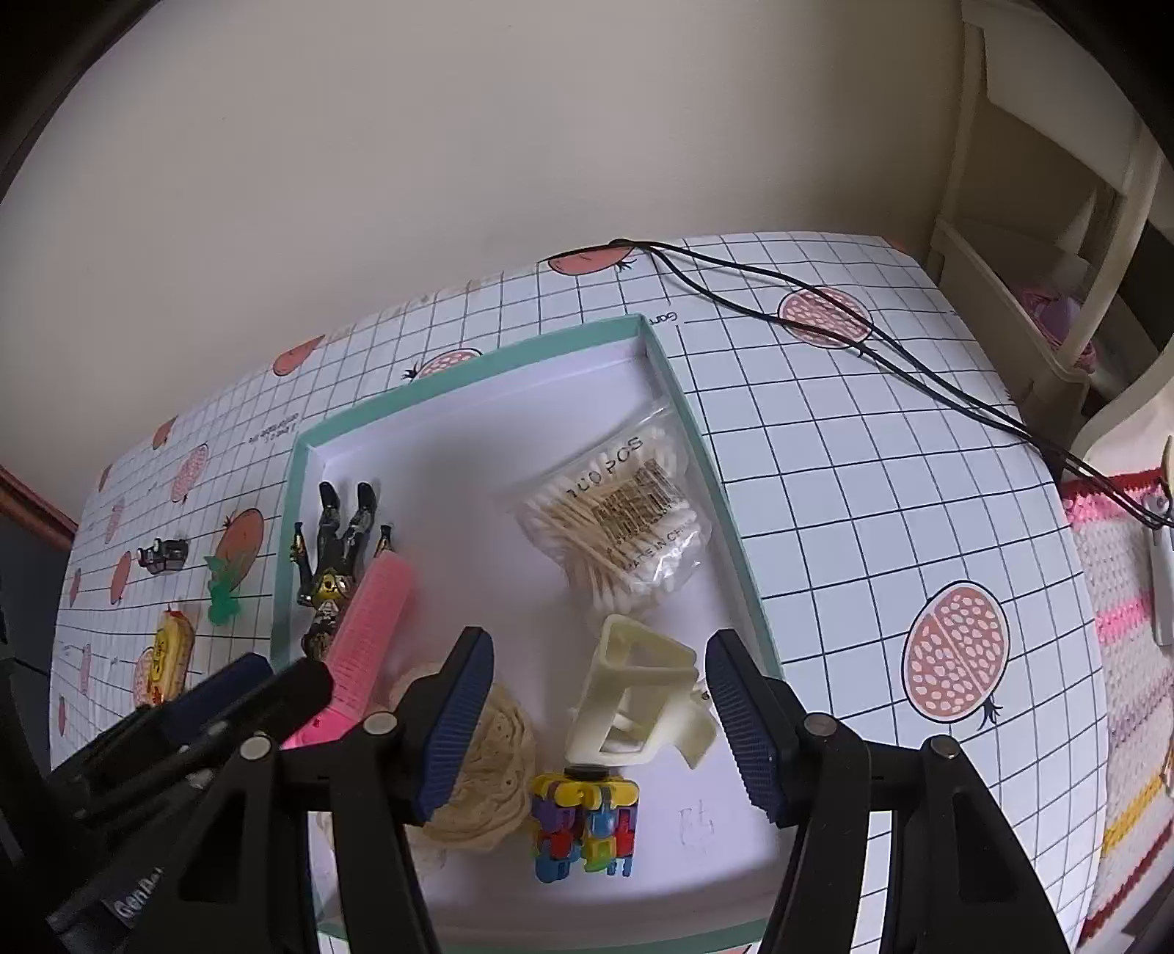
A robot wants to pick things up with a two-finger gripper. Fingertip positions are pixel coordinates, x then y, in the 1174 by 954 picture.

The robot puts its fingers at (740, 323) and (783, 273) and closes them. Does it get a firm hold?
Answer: Yes

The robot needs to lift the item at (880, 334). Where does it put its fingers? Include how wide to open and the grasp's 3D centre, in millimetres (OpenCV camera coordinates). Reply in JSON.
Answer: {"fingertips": [[701, 318], [745, 260]], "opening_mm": 80, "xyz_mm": [88, -155, 266]}

